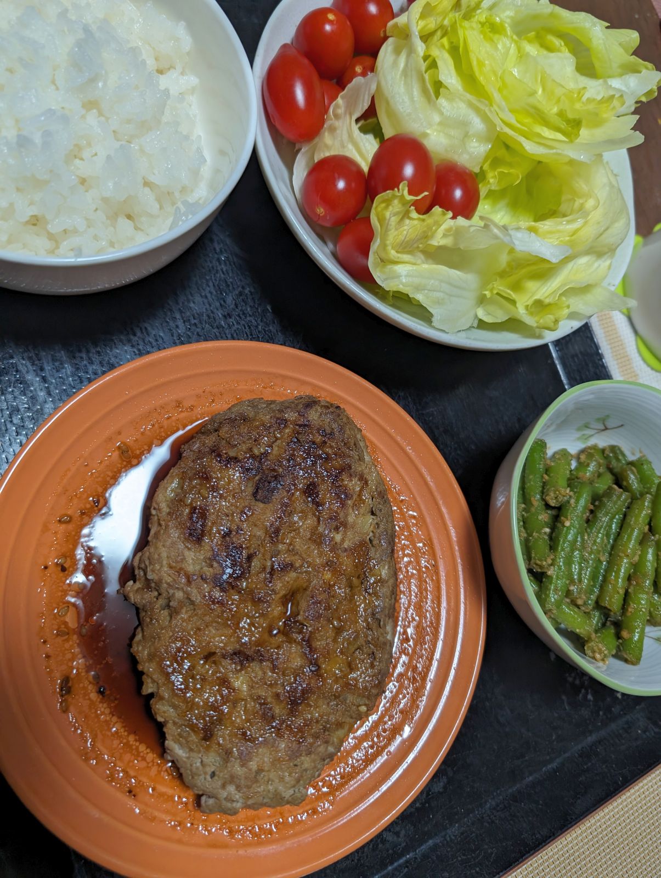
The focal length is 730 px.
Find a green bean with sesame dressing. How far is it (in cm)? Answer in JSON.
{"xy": [537, 507], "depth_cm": 27.0}
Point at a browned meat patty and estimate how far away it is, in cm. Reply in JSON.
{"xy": [265, 600], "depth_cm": 21.6}
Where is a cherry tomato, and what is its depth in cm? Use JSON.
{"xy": [294, 95], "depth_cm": 24.7}
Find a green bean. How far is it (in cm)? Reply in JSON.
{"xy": [564, 548], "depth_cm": 26.2}
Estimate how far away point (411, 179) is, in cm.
25.2
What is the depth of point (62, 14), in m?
0.223
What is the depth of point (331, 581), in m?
0.222
